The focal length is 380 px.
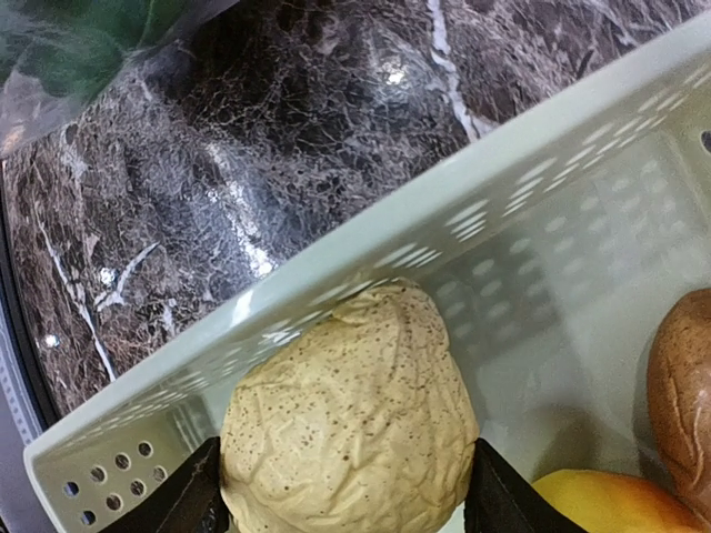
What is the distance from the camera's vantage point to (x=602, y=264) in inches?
4.36

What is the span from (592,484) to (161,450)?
0.623 feet

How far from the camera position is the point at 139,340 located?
0.608 feet

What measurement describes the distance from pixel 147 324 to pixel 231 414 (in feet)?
0.420

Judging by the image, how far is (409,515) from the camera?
0.214 ft

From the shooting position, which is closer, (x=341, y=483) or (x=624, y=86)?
(x=624, y=86)

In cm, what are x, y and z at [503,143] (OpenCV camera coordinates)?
(2.2, -1.7, 4.8)

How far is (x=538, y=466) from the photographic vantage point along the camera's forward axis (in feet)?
0.392

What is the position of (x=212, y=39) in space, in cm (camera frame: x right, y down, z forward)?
(-6.7, -11.5, 16.1)

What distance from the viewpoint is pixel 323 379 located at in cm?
7.5

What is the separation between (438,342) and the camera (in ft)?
0.286

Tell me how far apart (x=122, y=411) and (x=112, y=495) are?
8.6 cm

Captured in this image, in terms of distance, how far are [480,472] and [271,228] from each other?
0.119 meters

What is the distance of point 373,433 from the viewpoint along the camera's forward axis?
6.7 centimetres

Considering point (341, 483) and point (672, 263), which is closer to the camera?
point (341, 483)

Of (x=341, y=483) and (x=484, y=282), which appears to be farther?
(x=484, y=282)

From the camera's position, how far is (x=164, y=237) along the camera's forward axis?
174 millimetres

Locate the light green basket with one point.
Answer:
(533,189)
